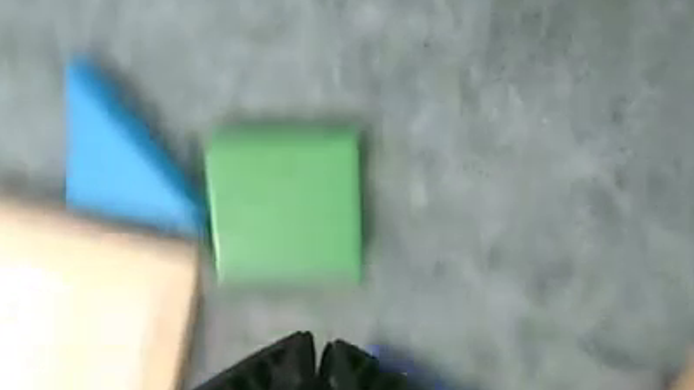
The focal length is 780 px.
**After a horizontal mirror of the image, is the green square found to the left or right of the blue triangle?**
left

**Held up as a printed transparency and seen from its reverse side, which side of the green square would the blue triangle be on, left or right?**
right

